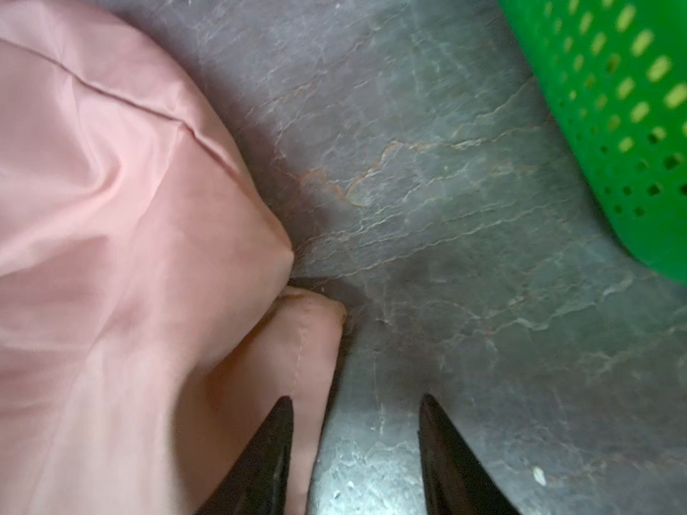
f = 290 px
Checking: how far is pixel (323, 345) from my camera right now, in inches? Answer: 5.3 inches.
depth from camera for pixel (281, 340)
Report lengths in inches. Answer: 5.3 inches.
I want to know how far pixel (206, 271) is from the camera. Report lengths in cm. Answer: 10.9 centimetres.
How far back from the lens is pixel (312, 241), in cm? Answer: 15.2 centimetres.
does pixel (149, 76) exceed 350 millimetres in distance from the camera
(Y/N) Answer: N.
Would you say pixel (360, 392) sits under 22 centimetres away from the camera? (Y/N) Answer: Y.
